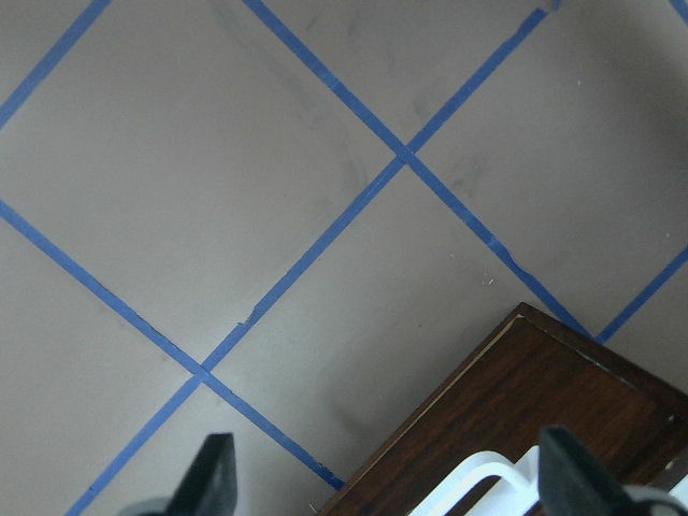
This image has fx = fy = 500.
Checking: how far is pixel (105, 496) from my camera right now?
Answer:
About 42.3 centimeters.
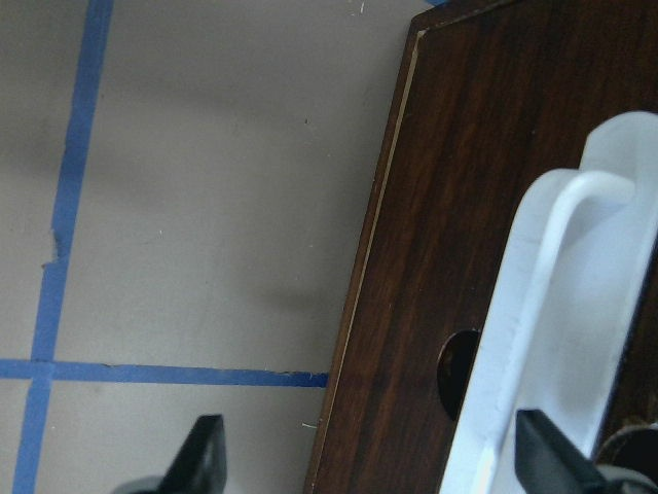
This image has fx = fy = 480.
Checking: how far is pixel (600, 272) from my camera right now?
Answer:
About 14.3 centimeters.
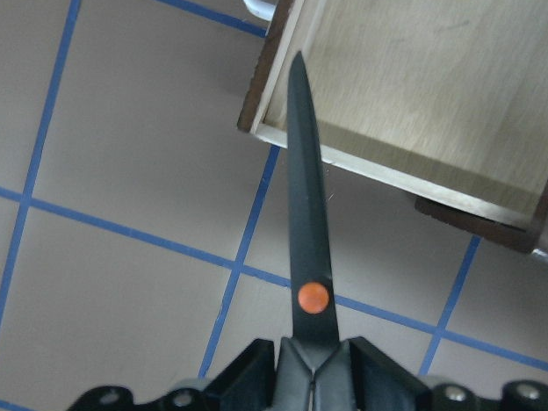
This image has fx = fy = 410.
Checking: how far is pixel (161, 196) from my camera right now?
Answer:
About 43.9 centimeters.
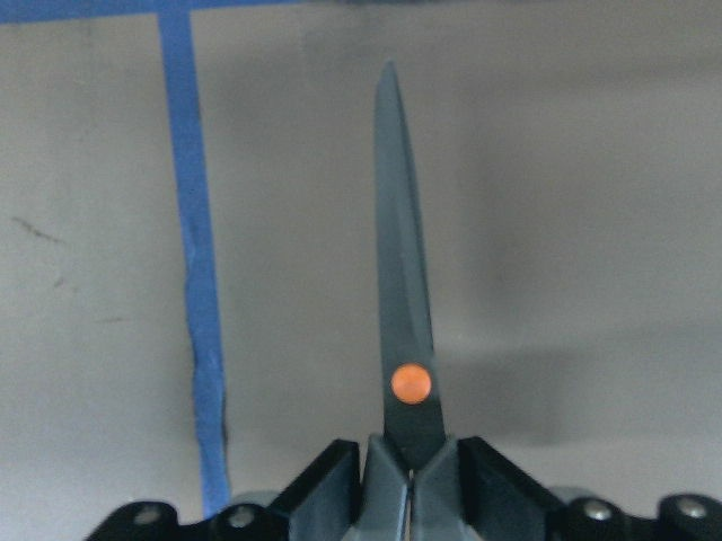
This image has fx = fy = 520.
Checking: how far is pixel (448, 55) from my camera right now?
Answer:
About 15.8 centimeters.
